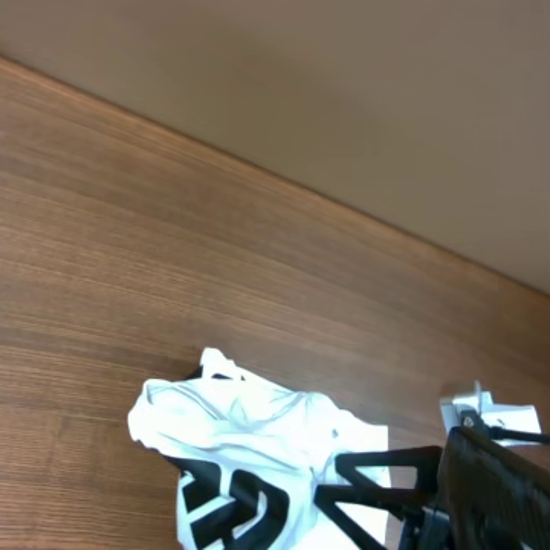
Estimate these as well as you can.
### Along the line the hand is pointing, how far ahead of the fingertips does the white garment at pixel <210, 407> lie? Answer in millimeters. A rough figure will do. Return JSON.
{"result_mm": 241}

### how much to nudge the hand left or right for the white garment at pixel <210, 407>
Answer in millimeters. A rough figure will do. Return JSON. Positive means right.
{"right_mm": 3}

